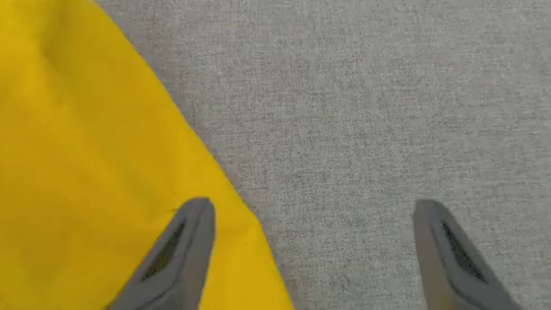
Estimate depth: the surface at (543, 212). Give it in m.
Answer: About 0.17 metres
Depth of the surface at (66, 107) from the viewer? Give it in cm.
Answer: About 15 centimetres
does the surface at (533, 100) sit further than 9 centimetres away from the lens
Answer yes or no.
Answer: Yes
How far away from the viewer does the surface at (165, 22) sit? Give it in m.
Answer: About 0.23 metres
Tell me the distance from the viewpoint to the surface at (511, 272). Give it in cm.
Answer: About 16 centimetres
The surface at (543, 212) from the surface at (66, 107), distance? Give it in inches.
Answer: About 6 inches
